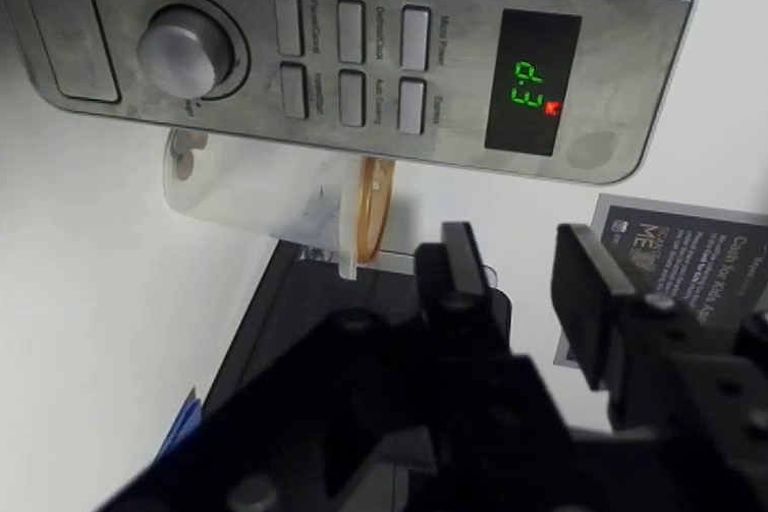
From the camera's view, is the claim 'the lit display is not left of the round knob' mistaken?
no
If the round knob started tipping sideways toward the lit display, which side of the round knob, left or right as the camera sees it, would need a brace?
right
